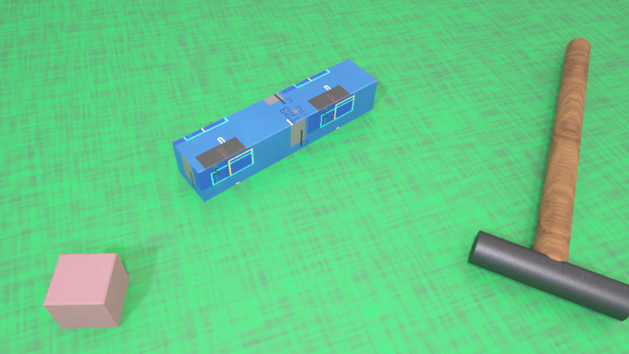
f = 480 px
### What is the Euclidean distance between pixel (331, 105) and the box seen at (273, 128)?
0.061 metres

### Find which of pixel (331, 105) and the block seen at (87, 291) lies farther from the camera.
Pixel (331, 105)

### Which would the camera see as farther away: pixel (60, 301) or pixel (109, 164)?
Pixel (109, 164)

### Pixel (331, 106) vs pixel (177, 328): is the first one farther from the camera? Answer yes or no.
Yes

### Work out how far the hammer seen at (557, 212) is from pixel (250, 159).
0.250 metres

